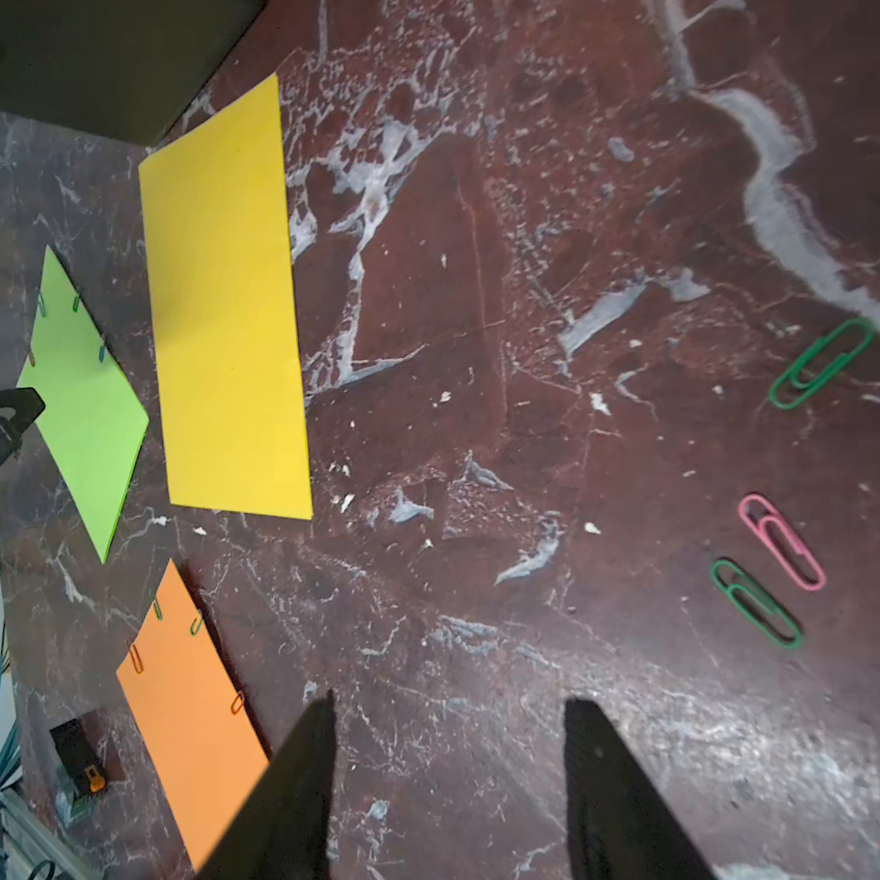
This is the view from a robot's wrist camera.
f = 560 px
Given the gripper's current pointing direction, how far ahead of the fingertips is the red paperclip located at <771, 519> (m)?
I'd say 0.067 meters.

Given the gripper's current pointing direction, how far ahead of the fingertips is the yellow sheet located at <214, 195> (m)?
I'd say 0.275 meters.

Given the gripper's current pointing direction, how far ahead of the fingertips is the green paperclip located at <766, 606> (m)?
I'd say 0.057 meters.

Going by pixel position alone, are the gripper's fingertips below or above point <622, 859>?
In the image, the gripper's fingertips are above point <622, 859>.

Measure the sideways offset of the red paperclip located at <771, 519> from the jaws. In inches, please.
Something like 3.6 inches to the right.

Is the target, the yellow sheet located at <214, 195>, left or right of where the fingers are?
The yellow sheet located at <214, 195>? left.

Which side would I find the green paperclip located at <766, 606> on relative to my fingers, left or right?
Right!

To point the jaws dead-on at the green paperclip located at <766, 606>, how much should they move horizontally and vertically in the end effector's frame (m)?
It's 0.091 meters to the right and 0.030 meters down in the gripper's frame.

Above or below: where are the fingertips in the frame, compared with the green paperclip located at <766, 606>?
In the frame, the fingertips are below the green paperclip located at <766, 606>.

